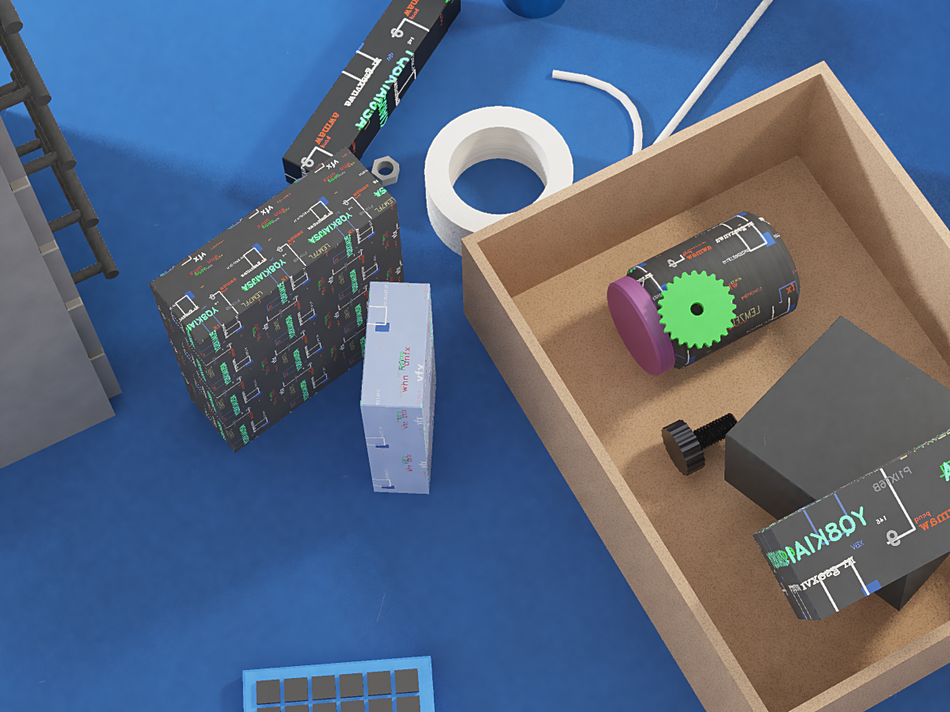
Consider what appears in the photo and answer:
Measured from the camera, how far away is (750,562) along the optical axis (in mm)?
1385

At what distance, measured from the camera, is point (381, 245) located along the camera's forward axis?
4.346 feet

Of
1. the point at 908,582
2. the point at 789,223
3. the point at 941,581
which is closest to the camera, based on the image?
the point at 908,582

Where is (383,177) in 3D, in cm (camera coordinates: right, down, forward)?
(-7.1, -13.8, 150.7)

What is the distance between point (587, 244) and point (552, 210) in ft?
0.288

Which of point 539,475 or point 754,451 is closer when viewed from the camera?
point 754,451

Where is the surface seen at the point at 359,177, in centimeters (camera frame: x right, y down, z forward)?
(-7.7, -11.8, 129.7)

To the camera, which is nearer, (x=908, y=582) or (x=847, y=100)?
(x=908, y=582)

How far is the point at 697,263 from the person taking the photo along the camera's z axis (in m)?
1.392

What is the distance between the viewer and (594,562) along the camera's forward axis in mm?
1389

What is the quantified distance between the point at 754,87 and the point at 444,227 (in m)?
0.282

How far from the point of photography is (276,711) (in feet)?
4.363

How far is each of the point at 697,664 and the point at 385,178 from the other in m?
0.455

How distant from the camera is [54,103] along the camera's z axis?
154.9 cm

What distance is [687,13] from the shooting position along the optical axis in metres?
1.579

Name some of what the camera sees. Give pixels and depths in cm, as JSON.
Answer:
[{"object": "nut", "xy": [385, 164], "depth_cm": 151.8}]

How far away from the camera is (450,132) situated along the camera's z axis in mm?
1480

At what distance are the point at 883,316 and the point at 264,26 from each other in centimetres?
54.3
